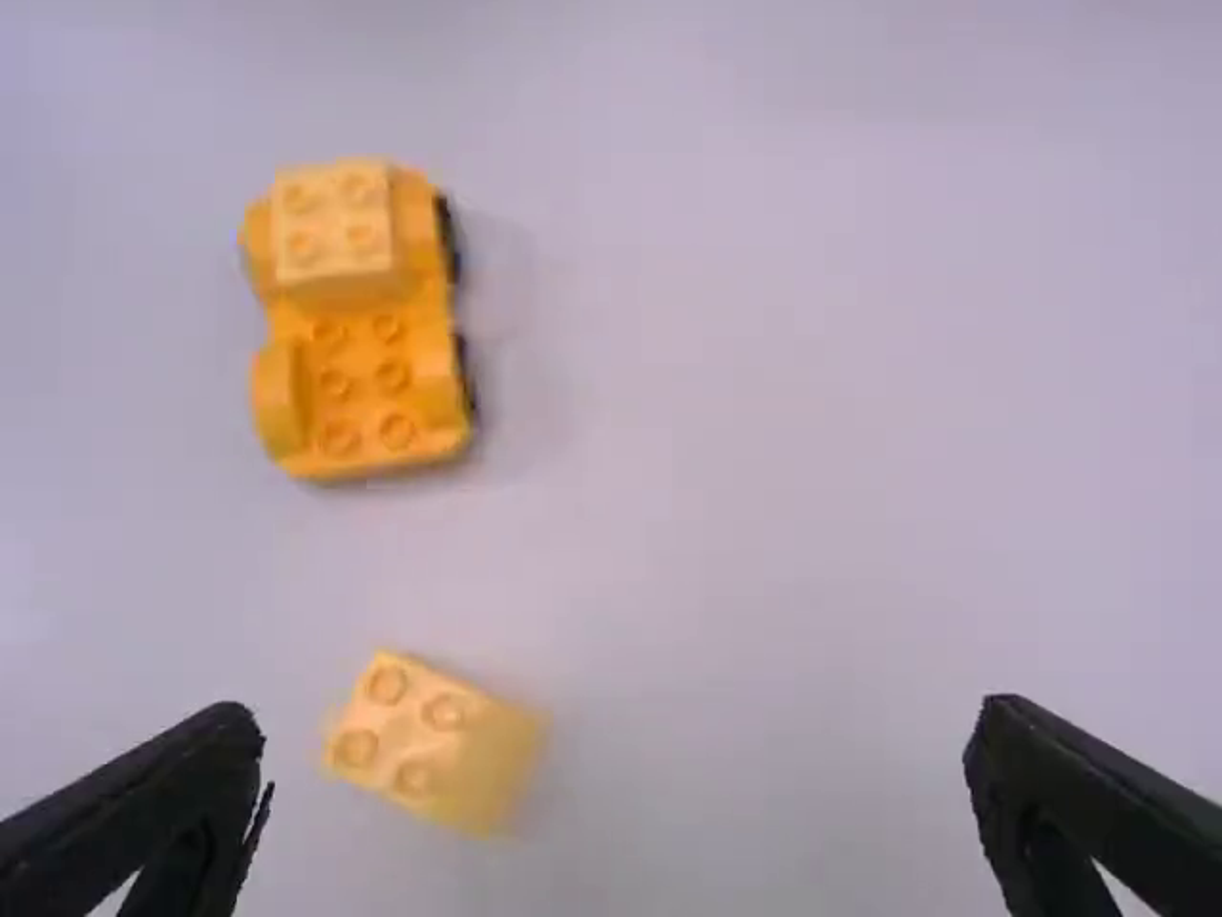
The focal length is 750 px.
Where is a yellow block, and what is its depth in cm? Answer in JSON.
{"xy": [411, 740], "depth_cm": 17.5}
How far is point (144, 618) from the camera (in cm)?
20.7
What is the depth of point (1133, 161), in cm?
26.4
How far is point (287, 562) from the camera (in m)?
0.212
